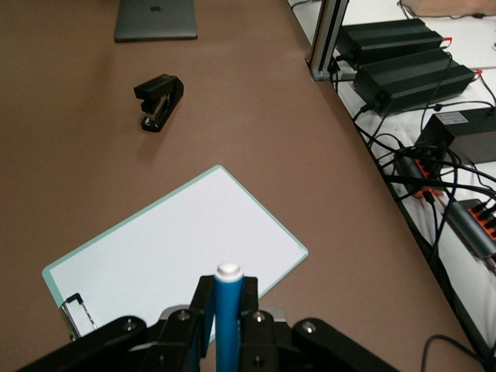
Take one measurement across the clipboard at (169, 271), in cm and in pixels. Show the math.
Actual span ≈ 30.7 cm
Opposite edges: (71, 330), (269, 212)
Span in the image = sqrt((269 - 71)^2 + (330 - 212)^2) = 230 px
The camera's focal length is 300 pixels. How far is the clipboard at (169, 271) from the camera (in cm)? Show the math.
Depth = focal length * actual span / span in the image = 300 * 30.7 / 230 = 40.0 cm
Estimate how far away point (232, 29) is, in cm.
83.6
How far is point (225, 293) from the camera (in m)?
0.15
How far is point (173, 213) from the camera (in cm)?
47.2
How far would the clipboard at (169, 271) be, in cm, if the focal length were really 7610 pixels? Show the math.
Depth = focal length * actual span / span in the image = 7610 * 30.7 / 230 = 1015.8 cm
